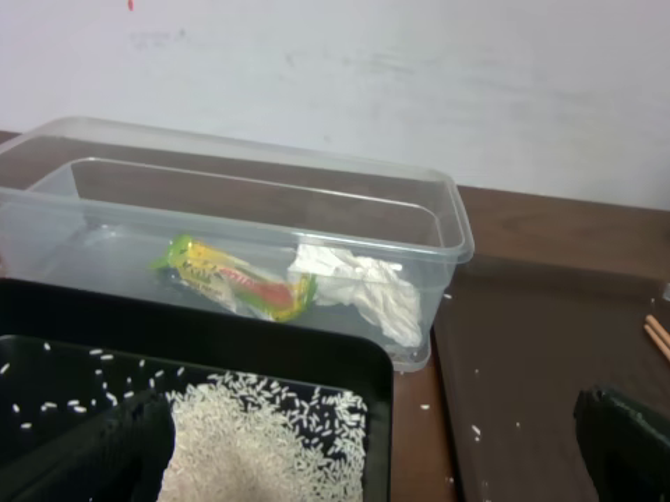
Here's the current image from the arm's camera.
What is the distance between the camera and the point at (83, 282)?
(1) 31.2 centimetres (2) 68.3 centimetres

1

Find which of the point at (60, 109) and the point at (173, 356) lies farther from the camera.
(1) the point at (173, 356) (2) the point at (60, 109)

2

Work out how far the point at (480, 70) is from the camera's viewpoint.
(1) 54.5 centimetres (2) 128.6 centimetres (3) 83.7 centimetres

1

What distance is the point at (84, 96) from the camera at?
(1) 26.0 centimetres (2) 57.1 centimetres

2

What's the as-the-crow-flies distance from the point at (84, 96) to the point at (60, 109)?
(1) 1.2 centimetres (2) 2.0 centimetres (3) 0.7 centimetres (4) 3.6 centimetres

4

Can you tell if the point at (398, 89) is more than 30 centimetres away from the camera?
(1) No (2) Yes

2

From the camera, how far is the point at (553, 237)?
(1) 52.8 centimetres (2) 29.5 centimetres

1

